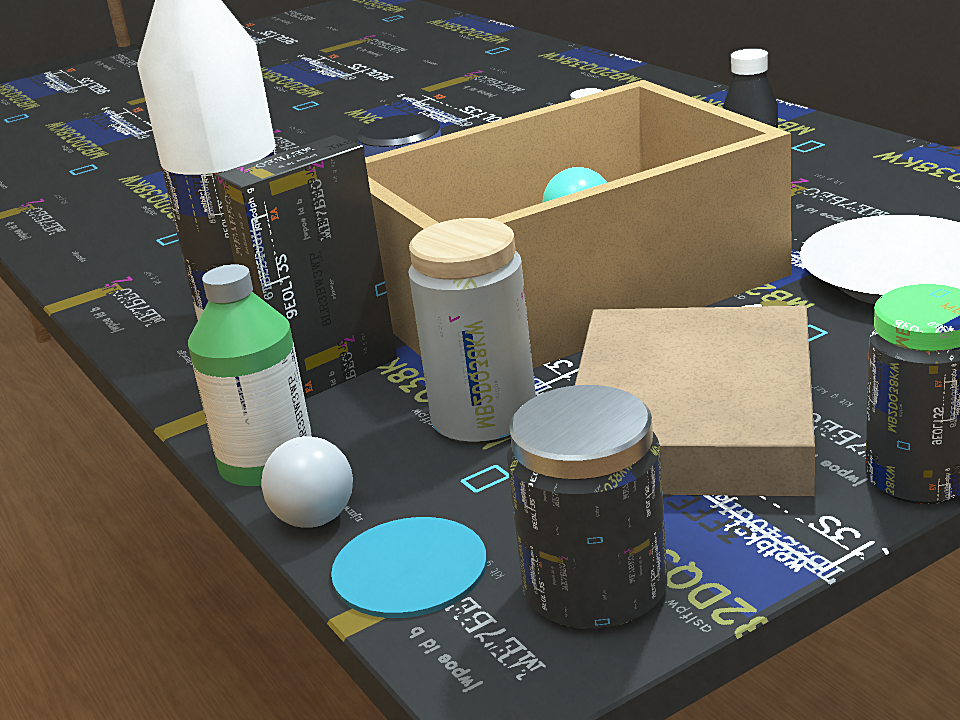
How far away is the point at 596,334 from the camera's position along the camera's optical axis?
95.3cm

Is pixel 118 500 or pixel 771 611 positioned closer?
pixel 771 611

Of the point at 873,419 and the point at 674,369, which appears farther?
the point at 674,369

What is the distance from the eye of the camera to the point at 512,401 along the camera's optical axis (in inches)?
35.32

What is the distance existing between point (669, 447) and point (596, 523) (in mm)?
141

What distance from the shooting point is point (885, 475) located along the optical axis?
0.795m

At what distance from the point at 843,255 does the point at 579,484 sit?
49.3cm

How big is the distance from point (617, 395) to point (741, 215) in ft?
1.187

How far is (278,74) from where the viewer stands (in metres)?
1.788

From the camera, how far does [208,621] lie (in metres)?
1.893

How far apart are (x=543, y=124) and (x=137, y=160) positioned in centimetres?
59.4

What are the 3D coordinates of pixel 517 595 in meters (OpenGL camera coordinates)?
(0.021, -0.134, -0.764)

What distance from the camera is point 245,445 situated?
0.882 meters

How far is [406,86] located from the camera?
5.488 ft

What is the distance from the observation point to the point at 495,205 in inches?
45.30

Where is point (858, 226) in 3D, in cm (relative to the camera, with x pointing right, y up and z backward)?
(31.1, 11.0, -110.4)
